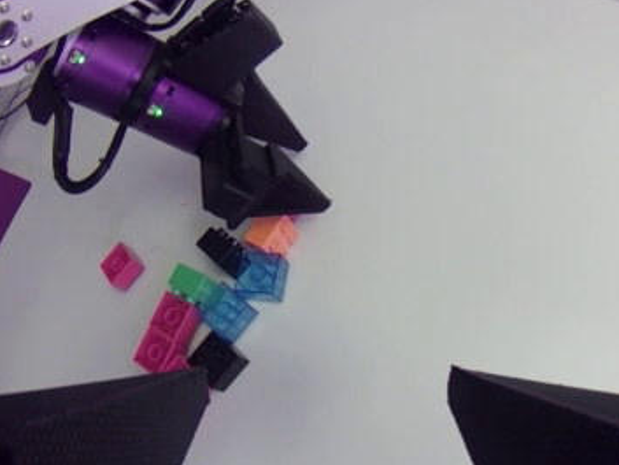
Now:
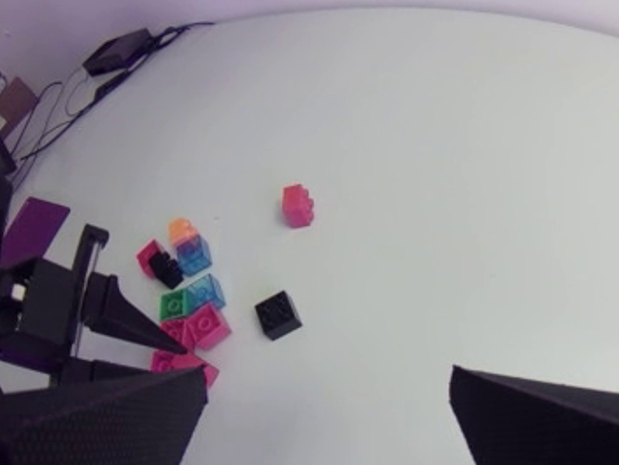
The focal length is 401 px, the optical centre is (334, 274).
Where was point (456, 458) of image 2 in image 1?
out of view
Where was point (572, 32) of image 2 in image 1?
[612, 5]
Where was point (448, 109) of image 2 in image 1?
[472, 81]
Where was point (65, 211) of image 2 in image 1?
[26, 186]
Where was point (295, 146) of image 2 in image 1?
hidden
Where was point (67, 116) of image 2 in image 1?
hidden
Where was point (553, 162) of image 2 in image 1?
[599, 161]
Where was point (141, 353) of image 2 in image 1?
[97, 369]
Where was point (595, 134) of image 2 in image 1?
out of view
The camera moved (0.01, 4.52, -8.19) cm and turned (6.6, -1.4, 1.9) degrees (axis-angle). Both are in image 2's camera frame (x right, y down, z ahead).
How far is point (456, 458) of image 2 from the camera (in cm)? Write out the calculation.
Same point in image 1: out of view, so can't triangulate
Estimated depth ≈ 26.5 cm
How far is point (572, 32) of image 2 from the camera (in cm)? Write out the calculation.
Same point in image 1: (612, 5)
Lens distortion: too large to triangulate
Estimated depth ≈ 46.1 cm
